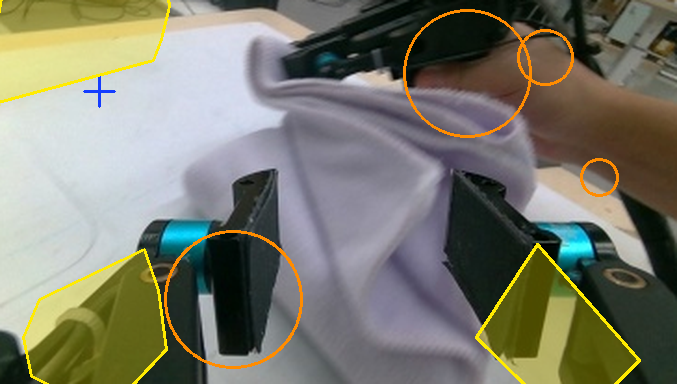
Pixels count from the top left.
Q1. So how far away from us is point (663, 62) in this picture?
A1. 3530 millimetres.

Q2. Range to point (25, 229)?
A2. 202 millimetres.

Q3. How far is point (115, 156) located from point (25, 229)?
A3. 73 millimetres.

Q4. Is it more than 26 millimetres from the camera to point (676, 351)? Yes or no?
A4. Yes.

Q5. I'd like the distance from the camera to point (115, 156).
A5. 259 millimetres.

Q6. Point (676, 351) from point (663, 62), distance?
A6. 4586 millimetres.

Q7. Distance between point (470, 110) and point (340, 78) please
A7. 84 millimetres.

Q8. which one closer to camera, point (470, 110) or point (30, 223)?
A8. Point (470, 110).

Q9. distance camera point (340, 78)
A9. 231 millimetres.

